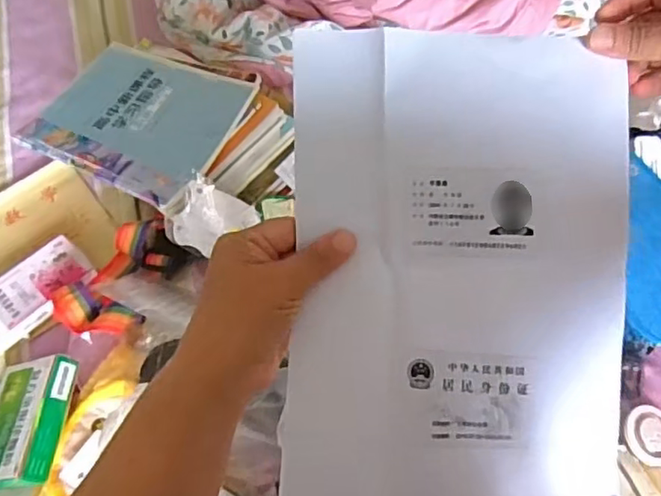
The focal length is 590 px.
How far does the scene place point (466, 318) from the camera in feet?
1.15

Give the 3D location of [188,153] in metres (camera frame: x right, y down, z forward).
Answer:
(-0.196, -0.132, 0.830)

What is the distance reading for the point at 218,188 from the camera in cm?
81.9

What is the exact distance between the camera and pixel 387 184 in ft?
1.19

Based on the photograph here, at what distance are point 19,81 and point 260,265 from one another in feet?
3.32

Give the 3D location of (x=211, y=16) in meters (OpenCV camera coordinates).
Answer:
(-0.213, -0.417, 1.055)

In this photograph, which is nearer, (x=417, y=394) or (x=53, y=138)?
(x=417, y=394)

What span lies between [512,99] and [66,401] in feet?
2.33

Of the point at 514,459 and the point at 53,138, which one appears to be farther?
the point at 53,138

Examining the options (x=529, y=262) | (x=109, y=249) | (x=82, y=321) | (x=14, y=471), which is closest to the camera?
(x=529, y=262)

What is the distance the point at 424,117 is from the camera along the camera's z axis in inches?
13.88

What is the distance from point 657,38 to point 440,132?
0.14 metres

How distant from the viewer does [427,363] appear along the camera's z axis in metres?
0.35

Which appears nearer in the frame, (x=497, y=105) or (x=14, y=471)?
(x=497, y=105)

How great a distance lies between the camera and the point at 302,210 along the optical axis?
14.69 inches

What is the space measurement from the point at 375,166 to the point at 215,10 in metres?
0.83

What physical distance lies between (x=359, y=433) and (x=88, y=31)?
110.3cm

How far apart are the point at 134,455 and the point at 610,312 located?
0.904 feet

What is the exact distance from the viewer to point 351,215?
36.7 cm

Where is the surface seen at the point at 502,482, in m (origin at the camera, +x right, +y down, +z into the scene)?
(0.102, 0.137, 0.352)

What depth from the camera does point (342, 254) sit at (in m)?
0.37

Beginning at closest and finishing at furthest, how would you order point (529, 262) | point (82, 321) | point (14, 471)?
point (529, 262)
point (14, 471)
point (82, 321)

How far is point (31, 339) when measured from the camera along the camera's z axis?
90.0 centimetres
